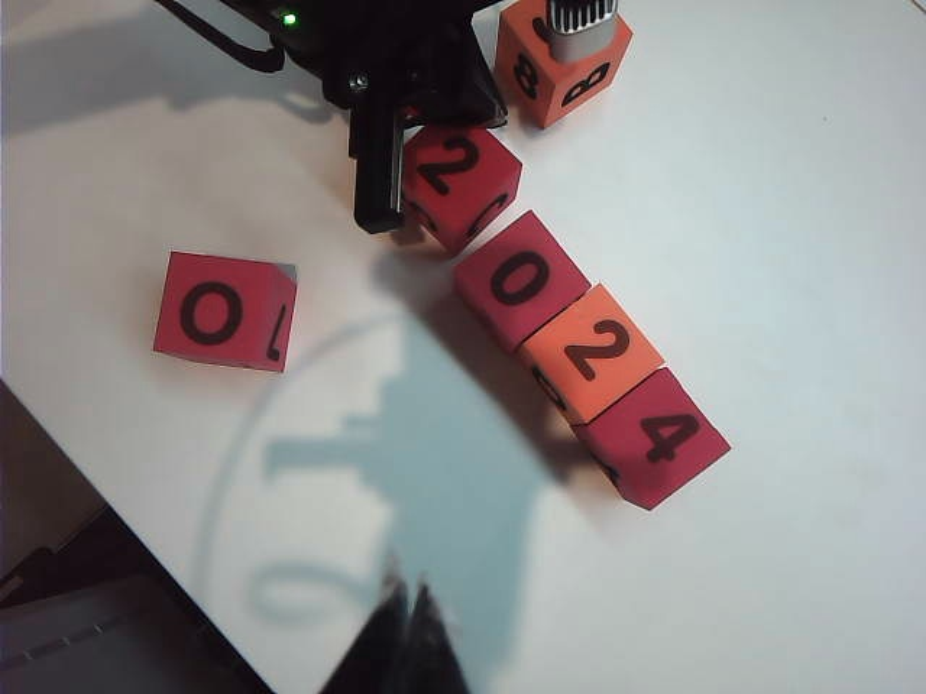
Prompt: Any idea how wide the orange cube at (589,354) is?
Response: 5.4 cm.

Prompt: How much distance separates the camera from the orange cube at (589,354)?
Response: 32.4 cm.

